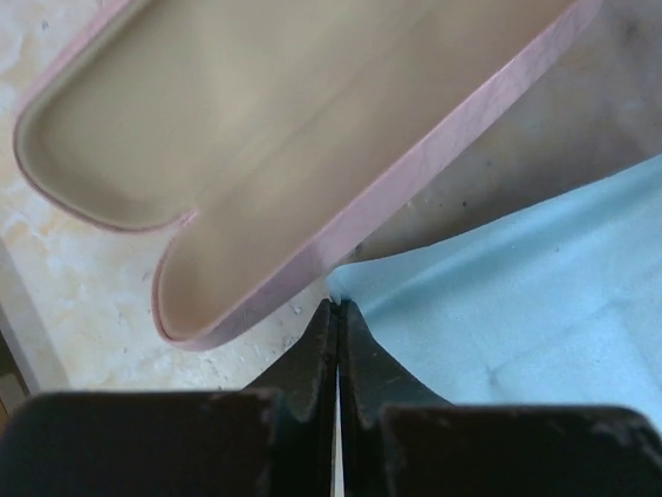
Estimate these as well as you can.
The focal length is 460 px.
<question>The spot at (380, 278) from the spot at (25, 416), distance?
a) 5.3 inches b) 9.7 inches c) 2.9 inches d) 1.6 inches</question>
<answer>a) 5.3 inches</answer>
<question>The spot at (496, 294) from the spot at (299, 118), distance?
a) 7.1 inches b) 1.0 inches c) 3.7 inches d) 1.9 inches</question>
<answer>c) 3.7 inches</answer>
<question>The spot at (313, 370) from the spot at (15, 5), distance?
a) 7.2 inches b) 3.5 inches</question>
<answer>a) 7.2 inches</answer>
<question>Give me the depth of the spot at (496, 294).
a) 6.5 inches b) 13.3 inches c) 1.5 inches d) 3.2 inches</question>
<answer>a) 6.5 inches</answer>
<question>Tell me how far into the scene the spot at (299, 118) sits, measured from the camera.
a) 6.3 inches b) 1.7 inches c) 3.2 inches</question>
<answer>a) 6.3 inches</answer>
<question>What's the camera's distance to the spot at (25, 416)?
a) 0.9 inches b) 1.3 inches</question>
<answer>b) 1.3 inches</answer>
